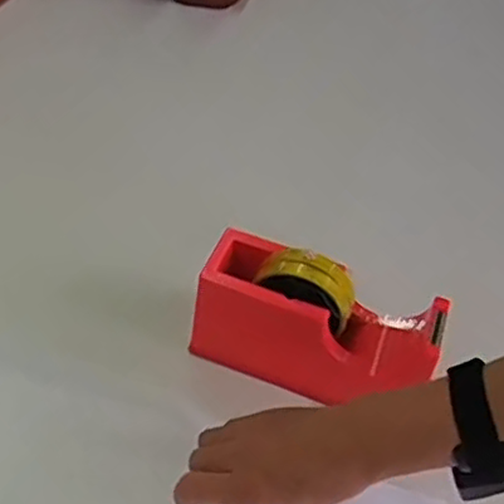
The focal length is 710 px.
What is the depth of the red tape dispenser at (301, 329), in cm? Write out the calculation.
Edge pixels: (197, 282), (439, 362)
Physical span ≈ 21.9 cm
Span in pixels = √((439 - 197)² + (362 - 282)²) = 255 px
Depth = focal length · physical span / span in pixels = 710 · 21.9 / 255 = 61.0 cm
